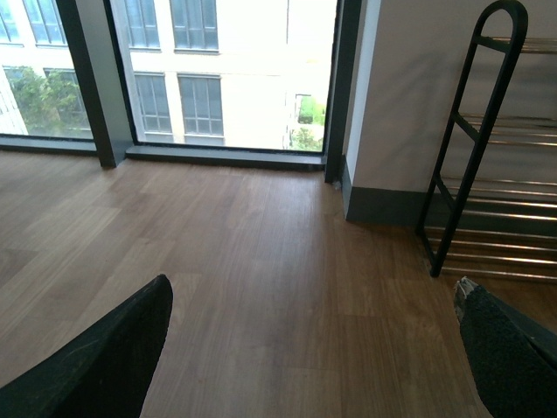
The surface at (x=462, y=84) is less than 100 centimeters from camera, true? yes
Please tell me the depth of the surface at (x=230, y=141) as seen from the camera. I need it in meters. 1.590
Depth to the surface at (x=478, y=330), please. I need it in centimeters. 8.6
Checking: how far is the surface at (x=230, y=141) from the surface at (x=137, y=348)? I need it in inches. 61.4
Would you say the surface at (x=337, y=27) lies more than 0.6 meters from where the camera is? yes
